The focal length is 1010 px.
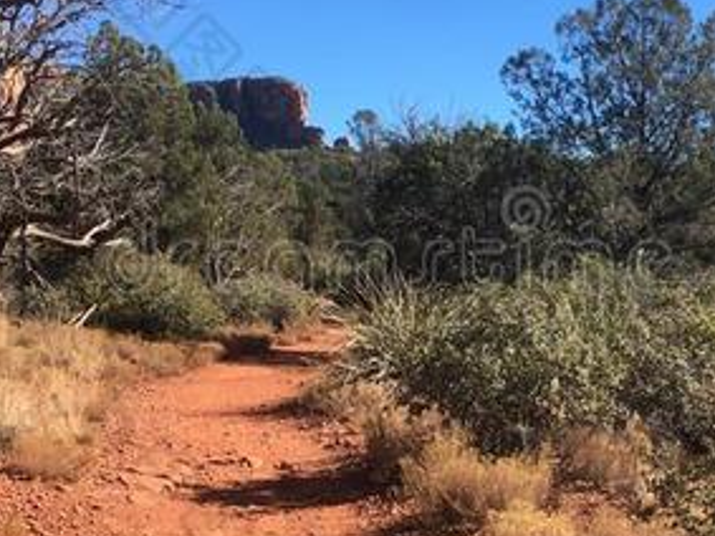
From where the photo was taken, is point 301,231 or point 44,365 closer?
point 44,365

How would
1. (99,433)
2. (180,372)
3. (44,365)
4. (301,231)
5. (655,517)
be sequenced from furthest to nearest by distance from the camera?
1. (301,231)
2. (180,372)
3. (44,365)
4. (99,433)
5. (655,517)

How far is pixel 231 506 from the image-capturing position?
7768 mm

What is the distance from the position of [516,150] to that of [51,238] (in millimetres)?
10187

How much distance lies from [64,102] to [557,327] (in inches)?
431

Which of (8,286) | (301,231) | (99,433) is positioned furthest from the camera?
(301,231)

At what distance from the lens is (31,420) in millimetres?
8939

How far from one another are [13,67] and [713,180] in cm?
1420

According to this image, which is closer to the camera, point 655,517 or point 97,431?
point 655,517

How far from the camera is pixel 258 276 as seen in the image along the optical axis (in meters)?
26.7

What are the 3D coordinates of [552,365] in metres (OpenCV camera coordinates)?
(1.57, 0.78, 8.07)

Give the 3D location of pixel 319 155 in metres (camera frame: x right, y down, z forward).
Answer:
(-2.03, -6.13, 54.97)

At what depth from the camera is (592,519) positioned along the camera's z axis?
634cm

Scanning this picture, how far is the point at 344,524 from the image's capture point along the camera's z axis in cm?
724

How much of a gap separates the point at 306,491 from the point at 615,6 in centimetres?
1684

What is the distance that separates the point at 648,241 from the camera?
21.1 m

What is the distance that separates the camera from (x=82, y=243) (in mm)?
18229

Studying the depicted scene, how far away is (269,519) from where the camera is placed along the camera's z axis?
742 cm

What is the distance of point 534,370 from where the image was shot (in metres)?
8.11

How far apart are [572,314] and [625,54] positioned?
14.1 metres

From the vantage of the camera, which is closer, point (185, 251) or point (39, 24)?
point (39, 24)

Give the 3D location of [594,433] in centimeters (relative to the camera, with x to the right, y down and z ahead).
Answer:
(183, 127, 771)

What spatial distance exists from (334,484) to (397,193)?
52.8ft
